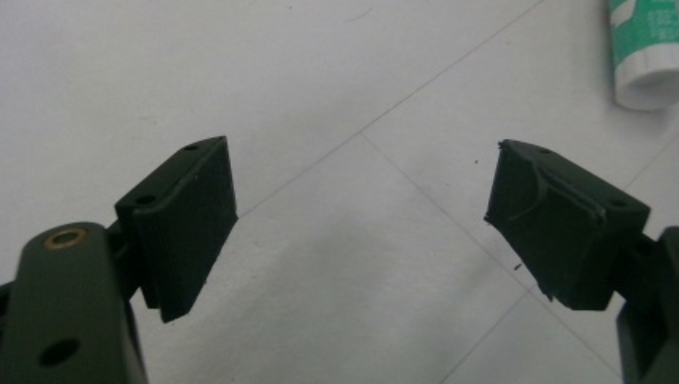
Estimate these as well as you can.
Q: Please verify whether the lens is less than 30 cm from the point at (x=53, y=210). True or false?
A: True.
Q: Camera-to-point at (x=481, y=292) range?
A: 12.1 cm.
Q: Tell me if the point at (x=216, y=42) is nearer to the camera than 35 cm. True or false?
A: True.
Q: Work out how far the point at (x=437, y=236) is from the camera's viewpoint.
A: 13.1 cm.
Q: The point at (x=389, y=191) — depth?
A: 14.0 cm.
